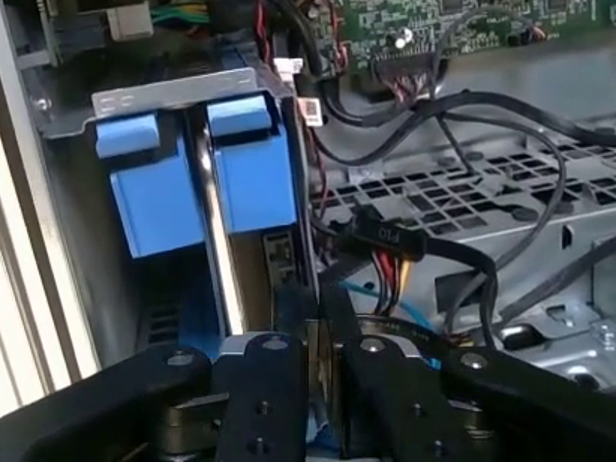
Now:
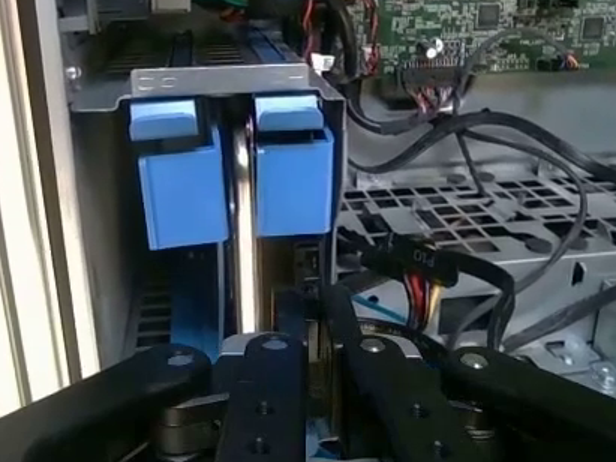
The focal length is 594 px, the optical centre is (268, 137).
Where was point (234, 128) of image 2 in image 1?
[197, 135]
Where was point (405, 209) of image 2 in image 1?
[396, 196]
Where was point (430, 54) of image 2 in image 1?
[399, 44]
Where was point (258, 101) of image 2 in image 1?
[210, 107]
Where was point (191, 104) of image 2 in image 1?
[151, 118]
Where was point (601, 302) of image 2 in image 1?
[591, 261]
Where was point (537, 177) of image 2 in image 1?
[525, 150]
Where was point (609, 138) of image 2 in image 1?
[592, 103]
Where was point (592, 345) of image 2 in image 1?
[592, 306]
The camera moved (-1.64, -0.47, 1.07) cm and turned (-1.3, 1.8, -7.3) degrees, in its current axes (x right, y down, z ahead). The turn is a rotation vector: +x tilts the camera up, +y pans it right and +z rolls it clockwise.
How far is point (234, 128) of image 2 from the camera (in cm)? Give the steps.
Match in image 1: (197, 135)
Lens distortion: small
Corrected for the turn = (197, 135) rotated by (1.3, -1.8, 7.3) degrees = (180, 111)
Disparity in x = 180 - 234 = -54 px
Pixels from centre = 180 - 268 = -88 px
Depth = (focal length · move right - pixels from centre · move ahead) / disparity = (594 · (-1.64) - (-88) · 1.07) / (-54) = (-974.16 - (-94.16)) / (-54) = -880 / (-54) = 16.3 cm
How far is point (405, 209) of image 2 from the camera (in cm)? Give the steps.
Match in image 1: (396, 196)
Lens distortion: small
Corrected for the turn = (396, 196) rotated by (1.3, -1.8, 7.3) degrees = (369, 197)
Disparity in x = 369 - 405 = -36 px
Pixels from centre = 369 - 268 = 101 px
Depth = (focal length · move right - pixels from centre · move ahead) / disparity = (594 · (-1.64) - 101 · 1.07) / (-36) = (-974.16 - 108.07) / (-36) = -1082.23 / (-36) = 30.1 cm
